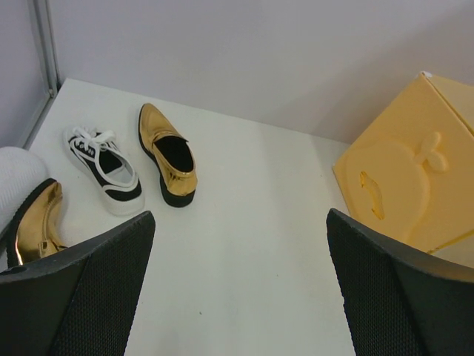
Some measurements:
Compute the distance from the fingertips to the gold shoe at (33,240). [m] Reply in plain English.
The Euclidean distance from the gripper fingertips to the gold shoe at (33,240) is 0.428 metres.
